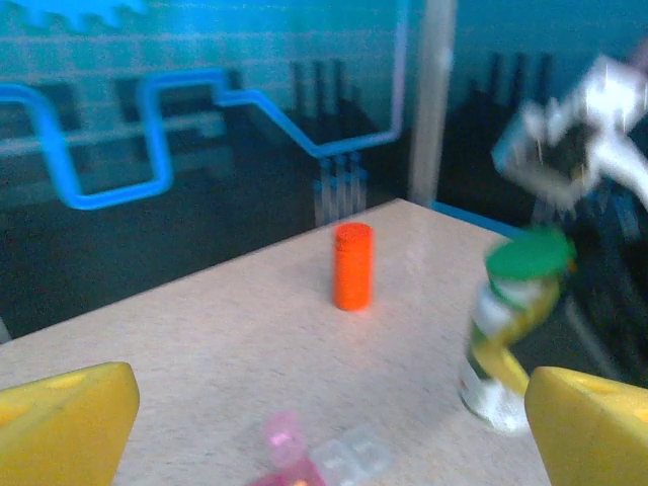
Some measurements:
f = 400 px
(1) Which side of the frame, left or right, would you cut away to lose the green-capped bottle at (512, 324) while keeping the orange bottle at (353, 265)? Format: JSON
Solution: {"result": "right"}
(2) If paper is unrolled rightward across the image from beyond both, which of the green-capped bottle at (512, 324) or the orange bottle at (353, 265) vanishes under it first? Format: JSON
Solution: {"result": "the orange bottle"}
